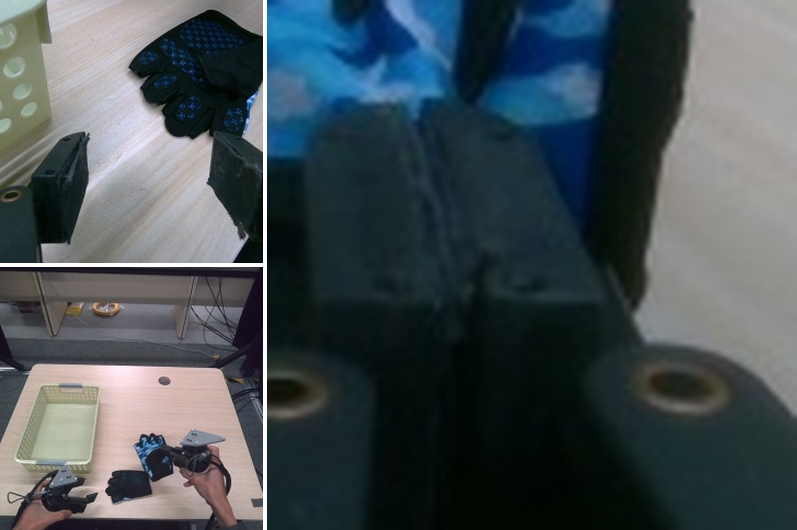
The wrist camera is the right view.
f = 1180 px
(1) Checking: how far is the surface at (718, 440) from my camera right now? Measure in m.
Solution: 0.069m
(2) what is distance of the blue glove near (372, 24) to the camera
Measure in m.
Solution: 0.133m
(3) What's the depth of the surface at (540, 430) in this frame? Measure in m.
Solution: 0.078m
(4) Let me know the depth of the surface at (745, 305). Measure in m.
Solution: 0.244m
